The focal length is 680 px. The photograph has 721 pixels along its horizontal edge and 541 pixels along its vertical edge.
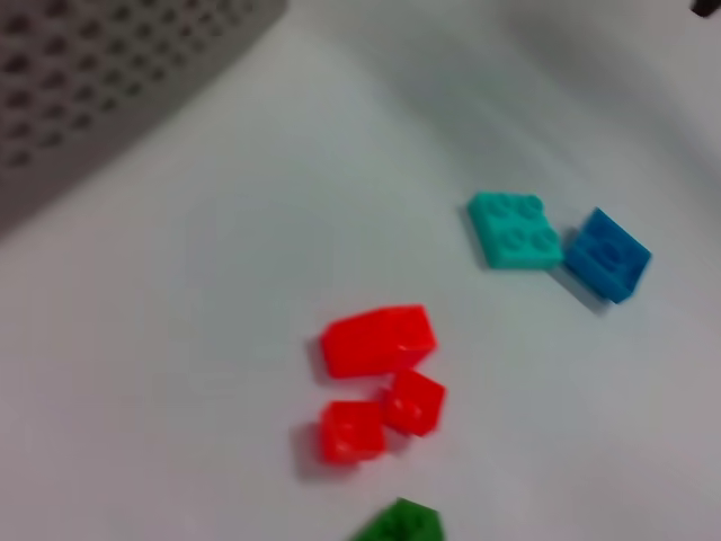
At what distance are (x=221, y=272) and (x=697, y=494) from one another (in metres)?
0.19

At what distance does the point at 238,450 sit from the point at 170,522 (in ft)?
0.09

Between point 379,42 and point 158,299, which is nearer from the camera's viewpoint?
point 158,299

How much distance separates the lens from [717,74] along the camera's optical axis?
454mm

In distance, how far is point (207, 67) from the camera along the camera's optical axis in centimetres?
23.2

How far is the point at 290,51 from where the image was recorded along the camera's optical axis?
0.29 m

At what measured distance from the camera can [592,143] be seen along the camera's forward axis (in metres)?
0.35

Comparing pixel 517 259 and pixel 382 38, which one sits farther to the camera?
pixel 382 38

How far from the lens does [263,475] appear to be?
0.19 meters

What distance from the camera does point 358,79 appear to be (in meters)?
0.30

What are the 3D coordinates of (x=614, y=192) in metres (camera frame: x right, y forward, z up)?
(0.126, 0.334, 0.040)

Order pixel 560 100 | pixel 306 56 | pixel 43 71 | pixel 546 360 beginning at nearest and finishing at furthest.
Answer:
1. pixel 43 71
2. pixel 546 360
3. pixel 306 56
4. pixel 560 100

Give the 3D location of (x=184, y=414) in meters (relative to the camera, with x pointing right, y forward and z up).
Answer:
(-0.047, 0.193, -0.039)

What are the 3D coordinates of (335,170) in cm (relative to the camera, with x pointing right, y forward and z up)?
(-0.7, 26.6, 4.1)

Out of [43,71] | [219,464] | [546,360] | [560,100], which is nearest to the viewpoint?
[43,71]

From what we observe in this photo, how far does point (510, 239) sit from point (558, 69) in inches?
5.95

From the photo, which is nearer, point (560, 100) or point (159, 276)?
point (159, 276)

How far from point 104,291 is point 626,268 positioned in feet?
0.68

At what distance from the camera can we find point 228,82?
26.7 cm

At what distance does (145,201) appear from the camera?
22.4 cm

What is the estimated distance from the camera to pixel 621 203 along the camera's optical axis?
332 millimetres

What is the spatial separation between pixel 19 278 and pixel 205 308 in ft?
0.17

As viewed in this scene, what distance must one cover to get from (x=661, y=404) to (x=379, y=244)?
0.13m
